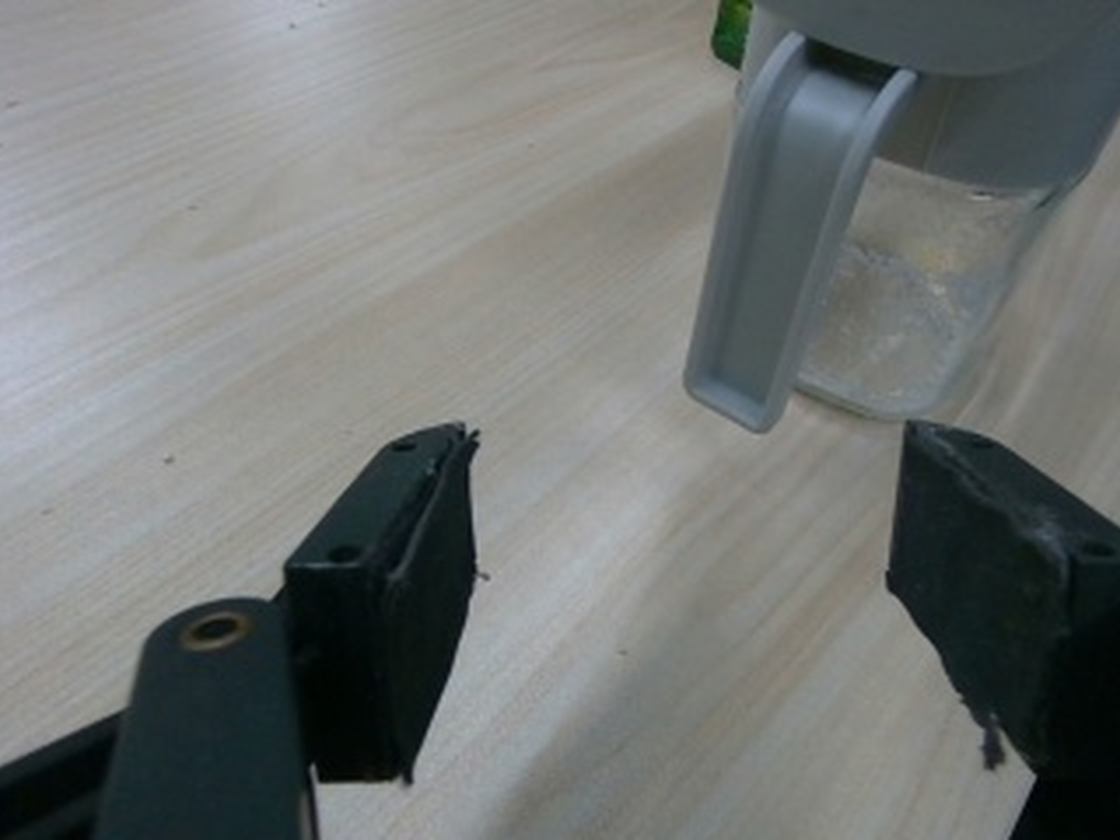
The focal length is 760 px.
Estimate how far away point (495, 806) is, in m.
0.127
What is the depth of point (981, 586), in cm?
7.9
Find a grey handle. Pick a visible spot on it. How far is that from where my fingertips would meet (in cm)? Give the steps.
Where the fingertips would meet: at (695, 463), depth ≈ 11.2 cm
Grey handle: at (778, 225), depth ≈ 13.4 cm
Ahead = object depth - fingertip depth = 13.4 - 11.2 = 2.2 cm
Right of the fingertips ≈ 1.7 cm
Down from the fingertips ≈ -4.1 cm
Distance = √(ahead² + right² + down²) = √(2.2² + 1.7² + (-4.1)²) = 5.0 cm
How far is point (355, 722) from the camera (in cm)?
6.9
